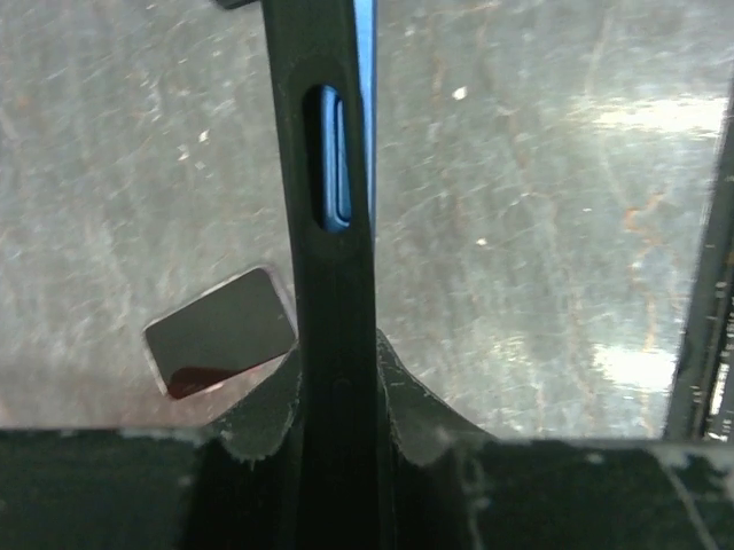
sensor-to-spot at pixel (260, 413) distance - 8 cm
lens-to-spot at pixel (469, 233) distance - 34 cm
point-to-point distance the spot at pixel (260, 413)–the spot at pixel (416, 274) - 27 cm
depth of the spot at pixel (635, 313) - 31 cm
farther one between the spot at pixel (125, 202) and the spot at pixel (353, 136) - The spot at pixel (125, 202)
range the spot at pixel (353, 136) to the spot at pixel (469, 233) - 28 cm
the spot at pixel (416, 274) distance to camera - 35 cm
